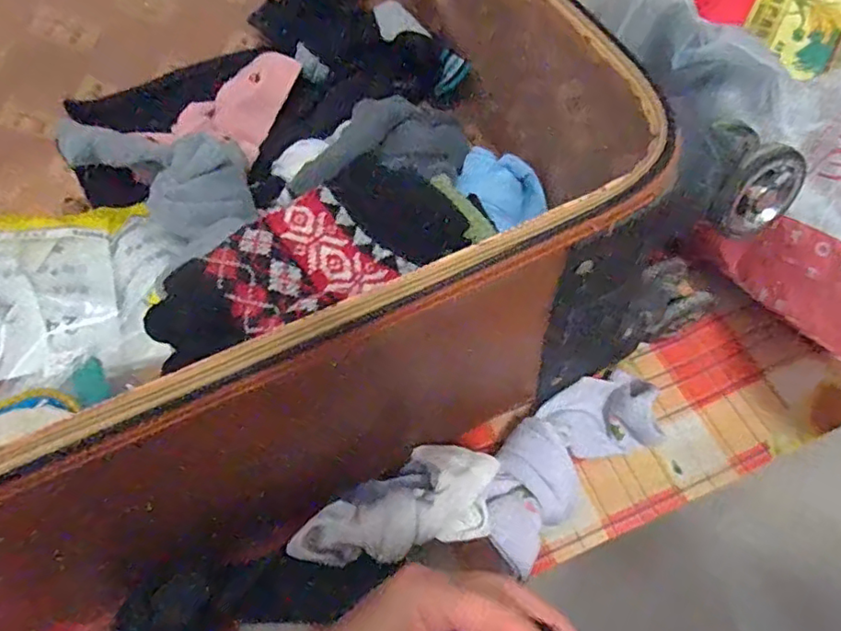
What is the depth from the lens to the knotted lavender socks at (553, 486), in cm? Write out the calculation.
Edge pixels: (651, 384), (493, 547)
Real size across the view ≈ 15.4 cm
Size in pixels = √((651 - 493)² + (547 - 384)²) = 227 px
Focal length ≈ 580 px
Distance = focal length × real size / size in pixels = 580 × 15.4 / 227 = 39.3 cm
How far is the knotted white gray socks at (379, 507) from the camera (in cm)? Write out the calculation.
Edge pixels: (291, 539), (494, 479)
Real size across the view ≈ 12.4 cm
Size in pixels = √((494 - 291)² + (539 - 479)²) = 212 px
Distance = focal length × real size / size in pixels = 580 × 12.4 / 212 = 33.9 cm
